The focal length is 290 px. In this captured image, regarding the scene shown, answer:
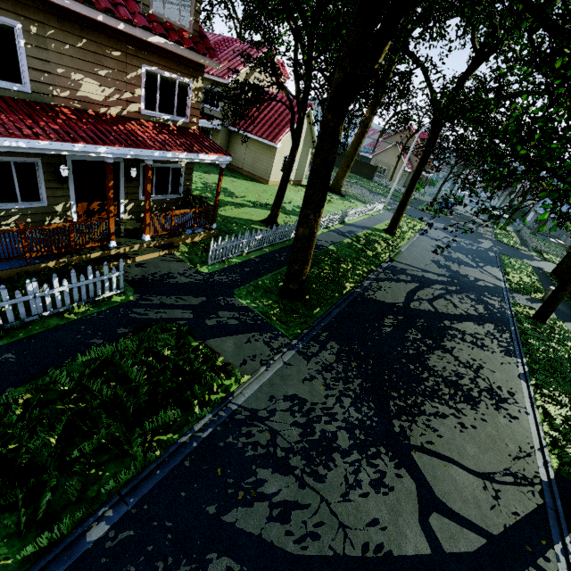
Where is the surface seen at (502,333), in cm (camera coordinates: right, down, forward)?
(1008, 221, 1324)

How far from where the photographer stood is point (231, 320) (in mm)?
8547

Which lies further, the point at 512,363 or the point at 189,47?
the point at 512,363

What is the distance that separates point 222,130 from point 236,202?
9.87 m

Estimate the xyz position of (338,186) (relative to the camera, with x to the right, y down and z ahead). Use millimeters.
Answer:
(5410, -10137, 29094)

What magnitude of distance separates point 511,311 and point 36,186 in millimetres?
21620

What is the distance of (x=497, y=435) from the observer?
775cm

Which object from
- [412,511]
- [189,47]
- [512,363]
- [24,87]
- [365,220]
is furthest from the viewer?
[365,220]

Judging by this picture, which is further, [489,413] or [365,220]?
[365,220]

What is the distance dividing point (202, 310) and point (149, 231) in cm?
441

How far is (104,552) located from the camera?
393 centimetres

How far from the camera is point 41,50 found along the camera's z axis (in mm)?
7090

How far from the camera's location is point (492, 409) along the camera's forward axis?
8.58m

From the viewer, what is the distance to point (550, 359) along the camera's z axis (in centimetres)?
1214

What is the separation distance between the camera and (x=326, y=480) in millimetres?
5527

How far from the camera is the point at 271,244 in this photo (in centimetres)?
1398

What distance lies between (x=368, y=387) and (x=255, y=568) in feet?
15.8

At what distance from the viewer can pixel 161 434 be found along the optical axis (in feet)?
17.7

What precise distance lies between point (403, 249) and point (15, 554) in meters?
21.3

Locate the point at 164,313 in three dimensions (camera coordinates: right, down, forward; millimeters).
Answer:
(-3374, 784, 7969)

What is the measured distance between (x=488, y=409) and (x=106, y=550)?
968cm

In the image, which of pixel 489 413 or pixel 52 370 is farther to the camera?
pixel 489 413

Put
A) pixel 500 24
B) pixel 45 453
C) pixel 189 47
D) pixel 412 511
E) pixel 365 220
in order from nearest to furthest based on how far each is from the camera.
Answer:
pixel 45 453, pixel 412 511, pixel 189 47, pixel 500 24, pixel 365 220
